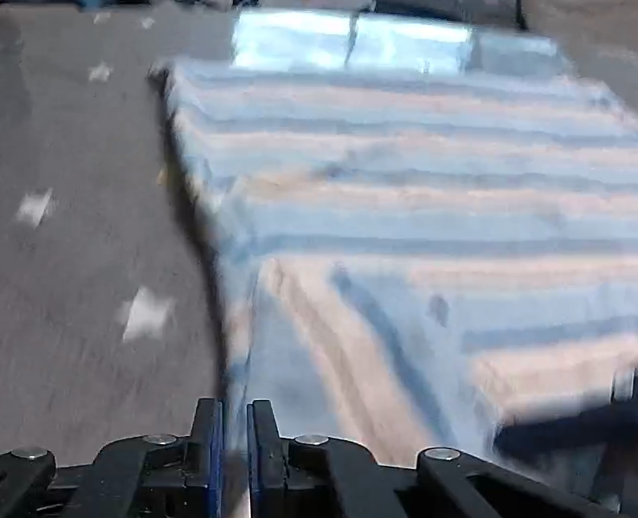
Q: Give an estimate of the distance between the surface at (321, 29) and the surface at (240, 87). Roughly is fine. Don't use digits.
A: nineteen centimetres
Q: Based on this photo, what's the distance between the surface at (203, 177) and the surface at (82, 195)? Roughly is fine. Don't use digits.
A: six centimetres
Q: Farther one, the surface at (177, 318) or the surface at (203, 177)?
A: the surface at (203, 177)
Q: What's the spatial distance between the surface at (26, 34) and the surface at (177, 318)? Roughly is fine. Don't use digits.
A: forty-one centimetres
